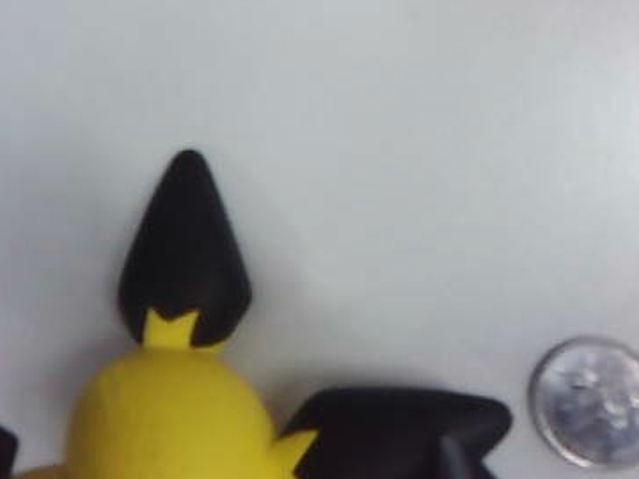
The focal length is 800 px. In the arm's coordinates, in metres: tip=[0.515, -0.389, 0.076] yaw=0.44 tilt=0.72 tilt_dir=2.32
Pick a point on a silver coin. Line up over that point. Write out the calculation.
Silver coin: pixel (602, 403)
Spot straight below the gripper: (224, 437)
Offset right in the image ≈ 0.048 m
Offset up in the image ≈ 0.004 m
Image right, in the arm's axes = (cos(yaw), sin(yaw)) = (cos(0.44), sin(0.44)) = (0.905, 0.426)
Image up, in the arm's axes = (-sin(yaw), cos(yaw)) = (-0.426, 0.905)
Move = offset right × image right + offset up × image up = 0.048 × (0.905, 0.426) + 0.004 × (-0.426, 0.905) = (0.042, 0.024) m
Goal = tip + move = (0.515, -0.389) + (0.042, 0.024) = (0.557, -0.365) m
Distance to move = √(0.042² + 0.024²) = 0.048 m
Lined up before the move (within 0.02 m)? 0.048 ≥ 0.02, so no
